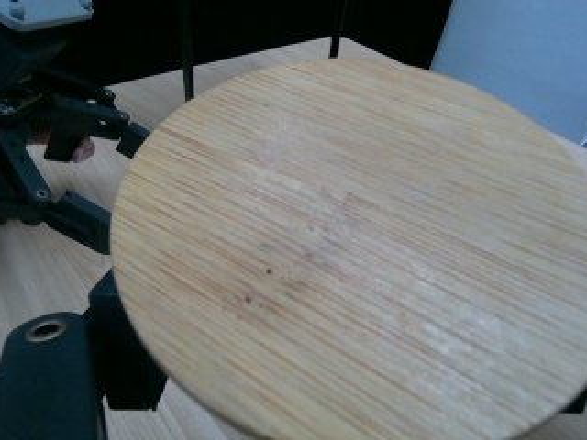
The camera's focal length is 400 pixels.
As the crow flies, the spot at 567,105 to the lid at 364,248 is 185.5cm.
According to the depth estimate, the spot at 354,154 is 7.8cm from the camera.
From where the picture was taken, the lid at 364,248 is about 6.5cm away.
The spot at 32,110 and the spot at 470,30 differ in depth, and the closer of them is the spot at 32,110.
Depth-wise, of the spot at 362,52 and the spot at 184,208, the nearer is the spot at 184,208.
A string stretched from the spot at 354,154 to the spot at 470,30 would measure 191.4cm.
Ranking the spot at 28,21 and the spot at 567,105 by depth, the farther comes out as the spot at 567,105.
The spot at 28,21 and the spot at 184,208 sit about 16.9cm from each other.
